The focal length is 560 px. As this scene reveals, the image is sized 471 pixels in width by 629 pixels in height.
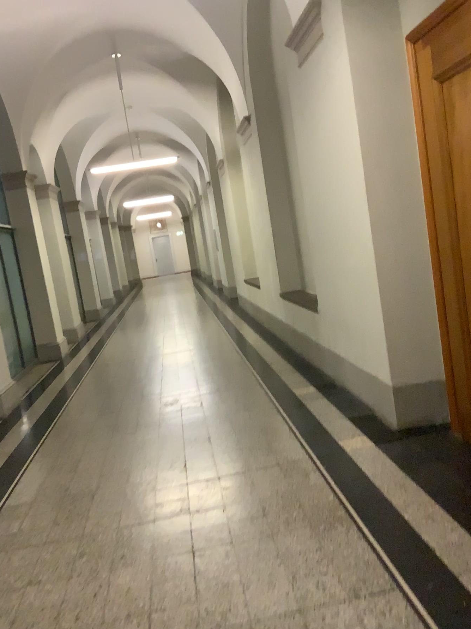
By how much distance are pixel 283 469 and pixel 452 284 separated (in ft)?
5.04

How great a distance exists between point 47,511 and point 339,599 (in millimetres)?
1977

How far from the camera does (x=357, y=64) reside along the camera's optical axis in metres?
3.66

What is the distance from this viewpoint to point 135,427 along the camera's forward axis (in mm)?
4841

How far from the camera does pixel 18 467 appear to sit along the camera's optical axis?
440 centimetres

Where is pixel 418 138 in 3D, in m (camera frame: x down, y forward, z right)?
(-1.06, 3.39, 1.11)

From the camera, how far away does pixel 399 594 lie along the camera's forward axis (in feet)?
7.40

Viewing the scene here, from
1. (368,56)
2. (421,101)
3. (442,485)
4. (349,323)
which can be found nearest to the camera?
(442,485)

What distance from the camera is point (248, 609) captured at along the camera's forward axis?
90.3 inches

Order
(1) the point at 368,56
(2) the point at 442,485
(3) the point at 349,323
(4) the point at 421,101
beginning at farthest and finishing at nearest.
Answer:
(3) the point at 349,323 > (1) the point at 368,56 > (4) the point at 421,101 > (2) the point at 442,485

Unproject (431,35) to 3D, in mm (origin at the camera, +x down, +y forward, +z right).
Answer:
(-1547, 3097, 1087)

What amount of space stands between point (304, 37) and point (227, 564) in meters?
3.79

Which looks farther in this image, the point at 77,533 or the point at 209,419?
the point at 209,419

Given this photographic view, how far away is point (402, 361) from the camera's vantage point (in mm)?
3907

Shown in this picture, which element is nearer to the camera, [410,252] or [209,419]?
[410,252]

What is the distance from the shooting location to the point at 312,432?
4103 mm

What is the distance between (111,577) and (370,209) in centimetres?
269

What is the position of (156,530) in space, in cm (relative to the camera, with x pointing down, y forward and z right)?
(115, 305, -42)

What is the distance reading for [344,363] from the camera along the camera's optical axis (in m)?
4.82

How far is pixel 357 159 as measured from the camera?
3753 mm

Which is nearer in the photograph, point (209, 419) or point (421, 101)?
point (421, 101)

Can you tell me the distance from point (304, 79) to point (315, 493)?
325cm

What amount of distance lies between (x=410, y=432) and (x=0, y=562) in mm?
2638
